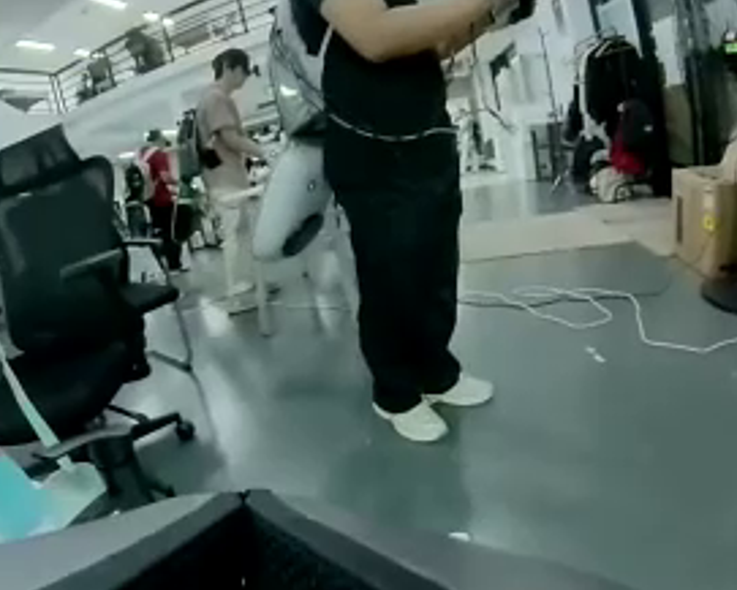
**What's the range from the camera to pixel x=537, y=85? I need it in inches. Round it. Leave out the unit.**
195

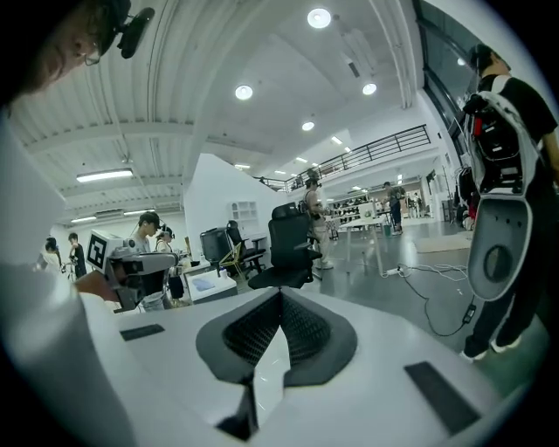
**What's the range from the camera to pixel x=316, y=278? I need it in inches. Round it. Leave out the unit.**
77

